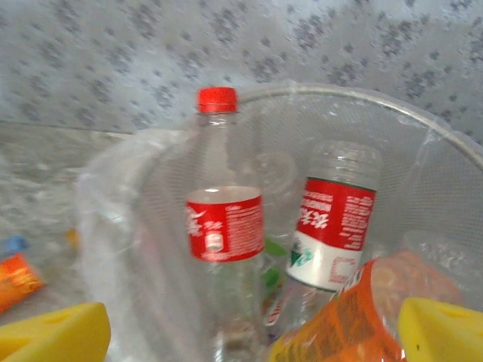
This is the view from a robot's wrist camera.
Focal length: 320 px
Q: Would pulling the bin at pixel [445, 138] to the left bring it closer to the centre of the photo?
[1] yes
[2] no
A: [1]
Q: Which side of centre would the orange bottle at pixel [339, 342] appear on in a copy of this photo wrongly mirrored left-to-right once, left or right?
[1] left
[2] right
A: [1]
